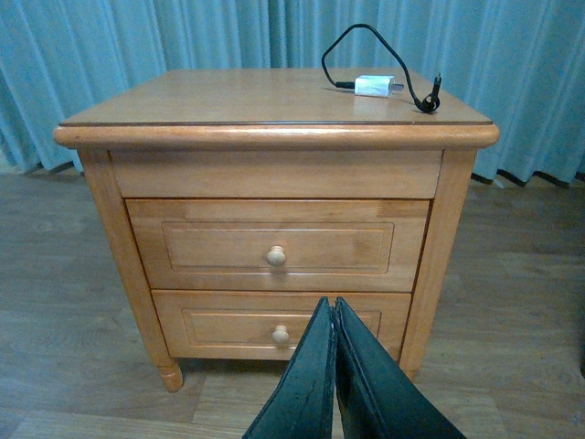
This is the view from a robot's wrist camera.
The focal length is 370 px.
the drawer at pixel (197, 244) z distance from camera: 47.0 centimeters
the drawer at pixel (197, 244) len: 36.3 centimeters
